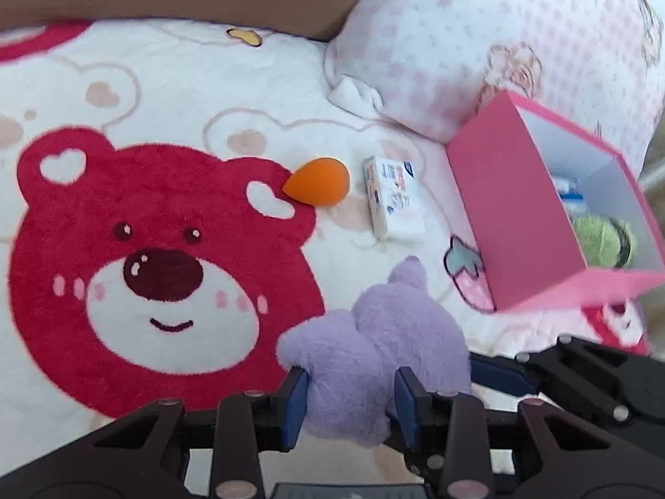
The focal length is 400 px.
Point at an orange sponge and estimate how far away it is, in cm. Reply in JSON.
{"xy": [320, 183], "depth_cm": 30.4}
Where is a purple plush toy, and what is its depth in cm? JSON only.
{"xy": [353, 353], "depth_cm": 15.4}
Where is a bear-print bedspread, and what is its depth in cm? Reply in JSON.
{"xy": [118, 250], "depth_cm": 23.2}
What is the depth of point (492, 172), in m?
0.366
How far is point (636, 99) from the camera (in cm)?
48.3
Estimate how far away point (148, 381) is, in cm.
21.1
